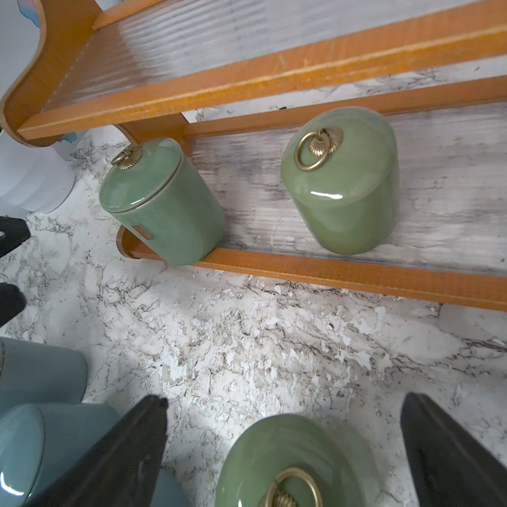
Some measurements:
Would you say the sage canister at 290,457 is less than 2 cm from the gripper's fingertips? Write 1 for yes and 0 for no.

0

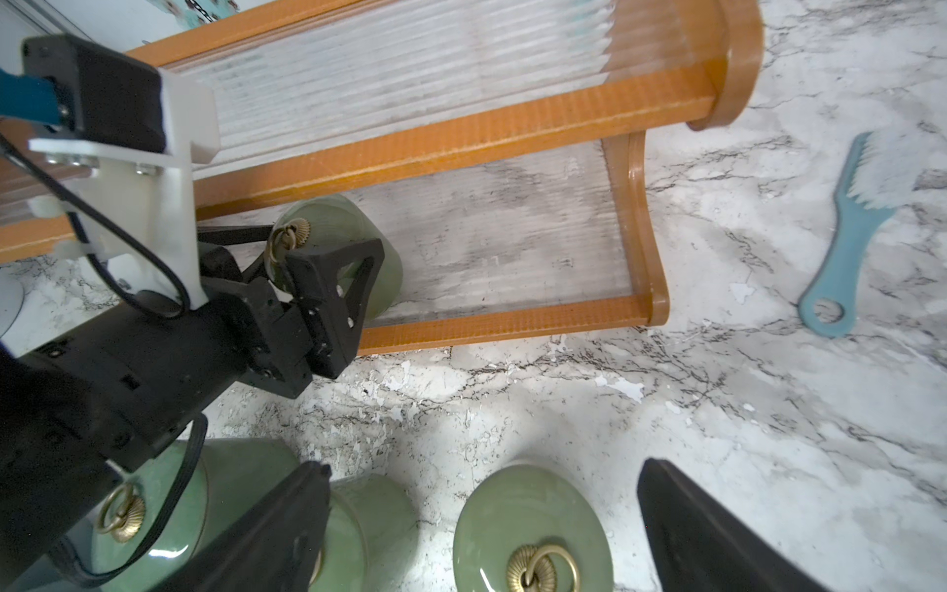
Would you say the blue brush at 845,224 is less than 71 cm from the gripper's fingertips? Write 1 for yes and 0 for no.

1

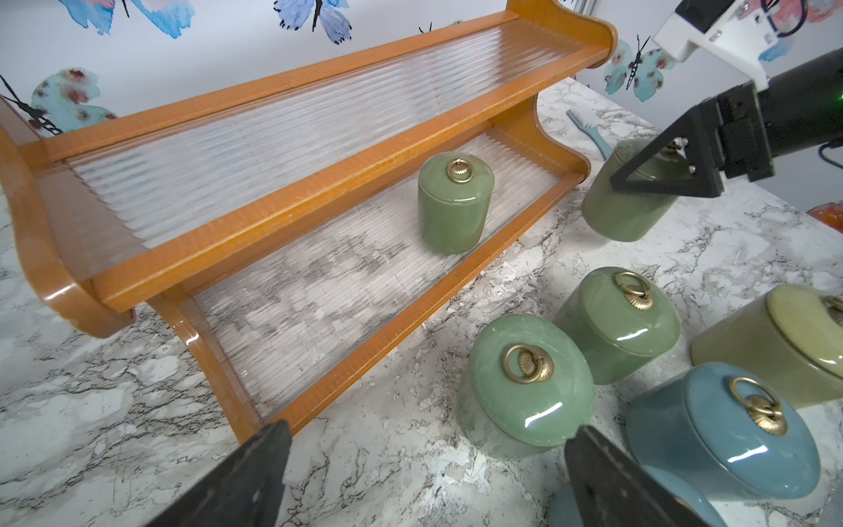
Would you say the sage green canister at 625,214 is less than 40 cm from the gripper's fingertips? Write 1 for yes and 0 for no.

1

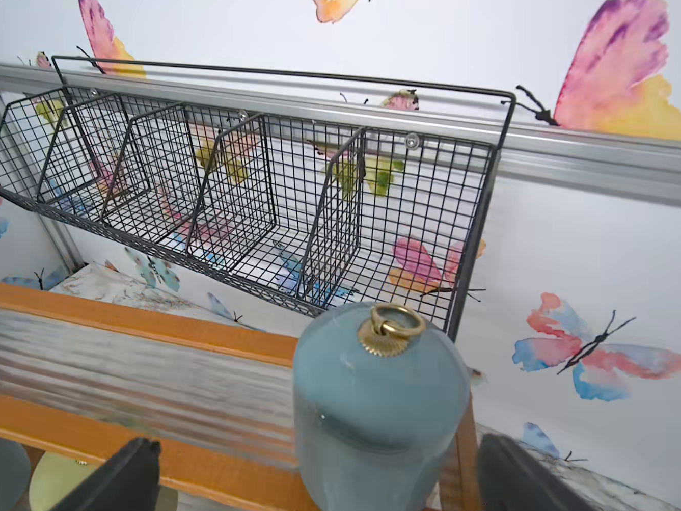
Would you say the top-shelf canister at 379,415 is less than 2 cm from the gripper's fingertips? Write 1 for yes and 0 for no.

0

